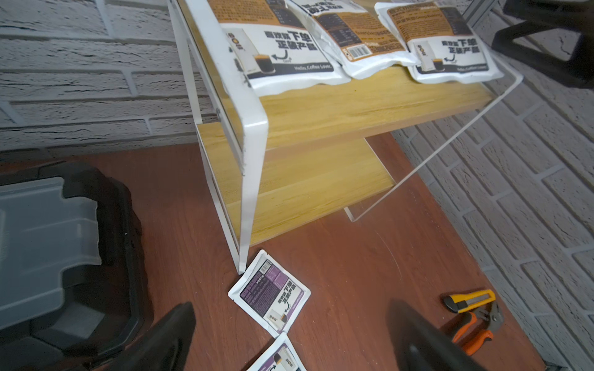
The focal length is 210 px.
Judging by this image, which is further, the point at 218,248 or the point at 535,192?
the point at 535,192

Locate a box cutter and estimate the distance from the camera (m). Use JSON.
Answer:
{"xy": [469, 300], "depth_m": 0.463}

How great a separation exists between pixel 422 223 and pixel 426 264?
0.103m

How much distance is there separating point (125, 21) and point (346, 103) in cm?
35.0

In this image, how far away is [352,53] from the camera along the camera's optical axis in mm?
161

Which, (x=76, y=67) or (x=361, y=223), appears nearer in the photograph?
(x=76, y=67)

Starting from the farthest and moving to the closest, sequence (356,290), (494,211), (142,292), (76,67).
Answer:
(494,211) > (356,290) > (76,67) > (142,292)

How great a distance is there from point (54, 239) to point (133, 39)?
0.281m

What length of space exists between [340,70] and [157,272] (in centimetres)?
39.9

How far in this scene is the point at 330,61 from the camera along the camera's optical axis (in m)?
0.157

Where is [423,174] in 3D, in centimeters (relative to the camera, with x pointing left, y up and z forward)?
(-42.1, 4.6, 67.2)

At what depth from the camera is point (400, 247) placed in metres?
0.507

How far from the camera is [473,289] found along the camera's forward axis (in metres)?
0.502

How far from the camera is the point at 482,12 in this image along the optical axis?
1.562 feet

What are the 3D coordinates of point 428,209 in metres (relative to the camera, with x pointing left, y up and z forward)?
(-0.382, -0.050, 0.588)

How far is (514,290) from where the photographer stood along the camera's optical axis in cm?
51.6

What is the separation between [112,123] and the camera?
0.400 metres
